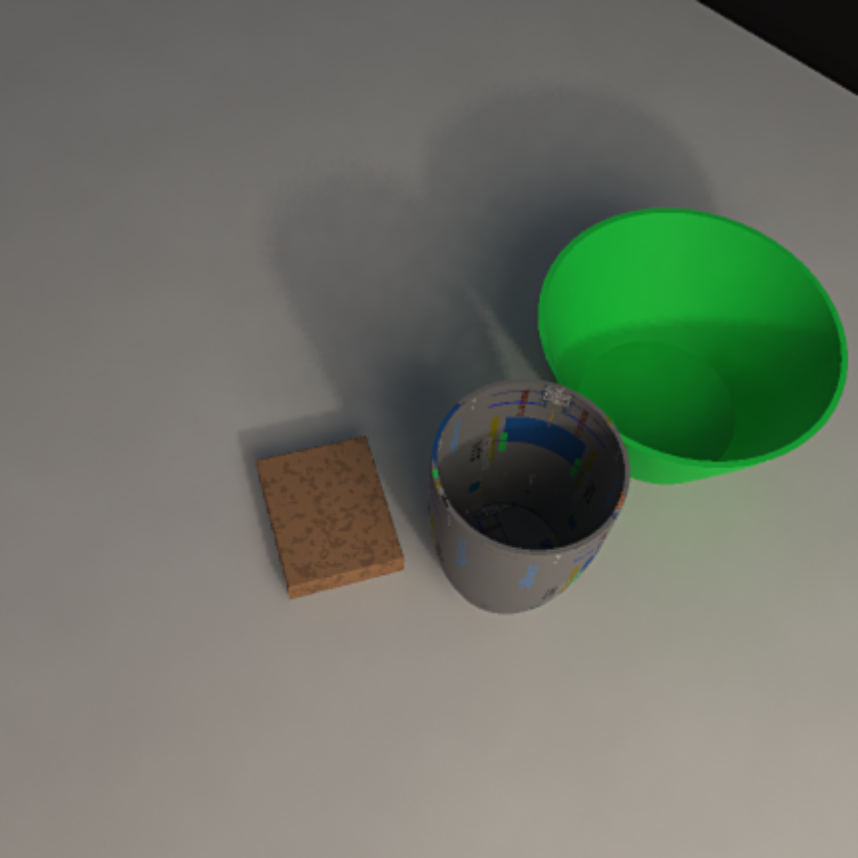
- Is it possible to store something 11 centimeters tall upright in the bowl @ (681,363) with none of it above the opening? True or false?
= false
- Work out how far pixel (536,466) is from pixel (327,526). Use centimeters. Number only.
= 10
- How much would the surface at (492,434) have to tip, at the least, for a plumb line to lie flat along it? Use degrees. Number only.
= 4
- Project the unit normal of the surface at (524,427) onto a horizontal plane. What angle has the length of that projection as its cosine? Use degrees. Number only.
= 3
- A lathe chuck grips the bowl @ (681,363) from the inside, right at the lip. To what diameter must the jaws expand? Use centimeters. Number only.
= 14
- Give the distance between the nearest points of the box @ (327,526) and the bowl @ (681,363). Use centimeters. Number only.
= 9
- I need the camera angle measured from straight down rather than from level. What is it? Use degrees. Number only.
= 31
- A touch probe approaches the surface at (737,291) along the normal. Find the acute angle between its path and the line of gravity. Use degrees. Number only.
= 68
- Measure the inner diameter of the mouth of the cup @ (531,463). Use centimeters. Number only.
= 7
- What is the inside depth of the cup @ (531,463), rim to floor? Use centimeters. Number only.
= 9
